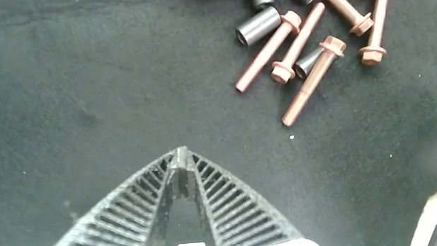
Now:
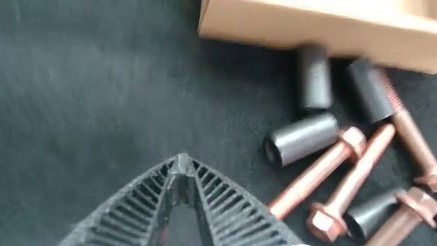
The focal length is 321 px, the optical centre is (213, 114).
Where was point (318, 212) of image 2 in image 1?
[276, 67]
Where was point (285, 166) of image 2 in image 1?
[251, 46]
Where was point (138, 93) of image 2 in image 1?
[155, 25]
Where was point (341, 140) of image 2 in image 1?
[284, 21]
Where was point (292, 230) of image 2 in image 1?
[265, 80]
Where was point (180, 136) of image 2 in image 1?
[186, 43]
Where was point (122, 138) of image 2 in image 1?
[154, 53]
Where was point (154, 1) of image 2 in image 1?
out of view
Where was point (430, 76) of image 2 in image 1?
out of view
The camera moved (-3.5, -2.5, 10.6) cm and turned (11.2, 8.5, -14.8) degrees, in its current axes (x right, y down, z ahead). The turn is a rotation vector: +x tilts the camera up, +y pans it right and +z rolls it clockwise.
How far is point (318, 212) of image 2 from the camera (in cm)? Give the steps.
Match in image 1: (276, 67)
Lens distortion: small
Without the rotation = (276, 67) rotated by (-11.2, -8.5, 14.8) degrees = (229, 141)
Shift in x = 229 − 318 = -89 px
Pixels from centre = 229 − 213 = 16 px
Depth = (focal length × move right − pixels from centre × move ahead) / shift = (321 × (-3.5) − 16 × 10.6) / (-89) = (-1123.5 − 169.6) / (-89) = -1293.1 / (-89) = 14.5 cm
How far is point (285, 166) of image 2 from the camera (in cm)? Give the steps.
Match in image 1: (251, 46)
Lens distortion: small
Without the rotation = (251, 46) rotated by (-11.2, -8.5, 14.8) degrees = (211, 115)
Shift in x = 211 − 285 = -74 px
Pixels from centre = 211 − 213 = -2 px
Depth = (focal length × move right − pixels from centre × move ahead) / shift = (321 × (-3.5) − (-2) × 10.6) / (-74) = (-1123.5 − (-21.2)) / (-74) = -1102.3 / (-74) = 14.9 cm
